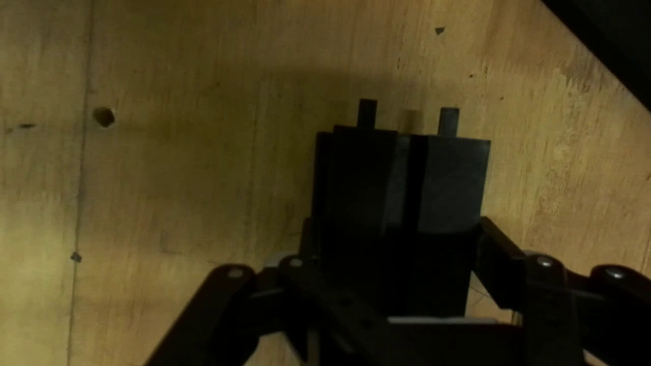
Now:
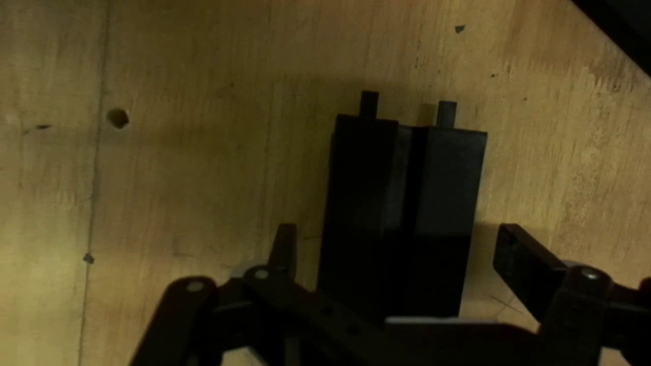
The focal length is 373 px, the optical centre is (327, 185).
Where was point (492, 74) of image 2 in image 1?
[470, 74]
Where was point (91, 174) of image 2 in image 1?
[77, 173]
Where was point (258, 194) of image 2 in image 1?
[245, 192]
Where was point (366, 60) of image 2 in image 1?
[350, 60]
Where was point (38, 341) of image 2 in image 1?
[26, 340]
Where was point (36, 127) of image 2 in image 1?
[20, 126]
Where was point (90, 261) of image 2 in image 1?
[78, 260]
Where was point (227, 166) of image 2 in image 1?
[214, 164]
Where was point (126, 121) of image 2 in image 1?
[112, 120]
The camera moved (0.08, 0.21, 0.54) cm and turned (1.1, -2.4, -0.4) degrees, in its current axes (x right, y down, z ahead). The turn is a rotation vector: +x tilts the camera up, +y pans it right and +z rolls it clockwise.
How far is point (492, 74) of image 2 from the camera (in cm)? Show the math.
Match in image 1: (470, 74)
Lens distortion: small
With the camera's turn undone = (470, 74) rotated by (-1.1, 2.4, 0.4) degrees = (488, 81)
Shift in y = 81 − 74 = 7 px, too small to triangulate
Estimated depth ≈ 18.3 cm
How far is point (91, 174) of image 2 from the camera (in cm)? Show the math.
Match in image 1: (77, 173)
Lens distortion: small
With the camera's turn undone = (77, 173) rotated by (-1.1, 2.4, 0.4) degrees = (99, 179)
Shift in x = 99 − 91 = 8 px, too small to triangulate
Estimated depth ≈ 17.7 cm
